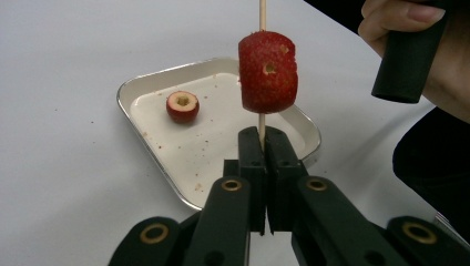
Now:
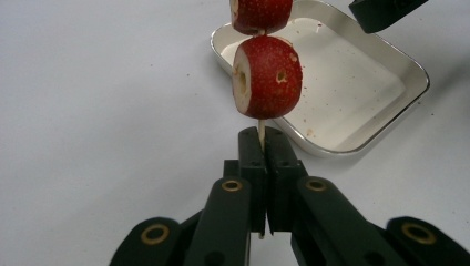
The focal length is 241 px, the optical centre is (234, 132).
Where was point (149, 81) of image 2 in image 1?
[46, 127]
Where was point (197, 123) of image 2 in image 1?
[84, 173]
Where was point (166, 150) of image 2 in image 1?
[40, 201]
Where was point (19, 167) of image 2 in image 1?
out of view
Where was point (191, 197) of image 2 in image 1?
[48, 256]
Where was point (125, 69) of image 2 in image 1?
[24, 113]
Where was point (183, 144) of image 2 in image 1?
[61, 196]
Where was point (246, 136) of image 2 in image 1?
on the gripper
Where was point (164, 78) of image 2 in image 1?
[64, 124]
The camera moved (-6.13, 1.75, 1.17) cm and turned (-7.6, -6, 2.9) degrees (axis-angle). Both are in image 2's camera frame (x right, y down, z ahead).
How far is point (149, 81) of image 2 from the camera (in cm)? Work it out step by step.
In image 1: (46, 127)
Lens distortion: small
With the camera's turn undone = (46, 127) rotated by (7.6, 6, -2.9) degrees = (81, 105)
Parallax in x = 81 - 149 = -68 px
Pixels from centre = 81 - 234 = -153 px
Depth = (focal length × move right - pixels from centre × move ahead) / parallax = (241 × (-6.13) - (-153) × 1.17) / (-68) = (-1477.33 - (-179.01)) / (-68) = -1298.32 / (-68) = 19.1 cm
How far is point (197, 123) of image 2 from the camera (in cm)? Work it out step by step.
In image 1: (84, 173)
Lens distortion: small
With the camera's turn undone = (84, 173) rotated by (7.6, 6, -2.9) degrees = (120, 146)
Parallax in x = 120 - 197 = -77 px
Pixels from centre = 120 - 234 = -114 px
Depth = (focal length × move right - pixels from centre × move ahead) / parallax = (241 × (-6.13) - (-114) × 1.17) / (-77) = (-1477.33 - (-133.38)) / (-77) = -1343.95 / (-77) = 17.5 cm
